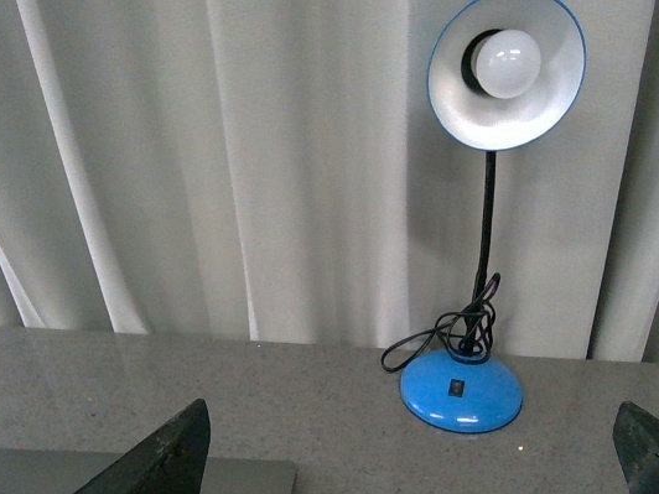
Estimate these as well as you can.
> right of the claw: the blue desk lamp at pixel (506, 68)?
yes
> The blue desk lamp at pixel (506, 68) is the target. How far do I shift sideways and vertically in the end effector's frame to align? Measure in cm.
9.8 cm right, 3.8 cm up
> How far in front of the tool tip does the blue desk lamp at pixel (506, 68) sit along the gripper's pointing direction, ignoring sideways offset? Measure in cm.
32.9 cm
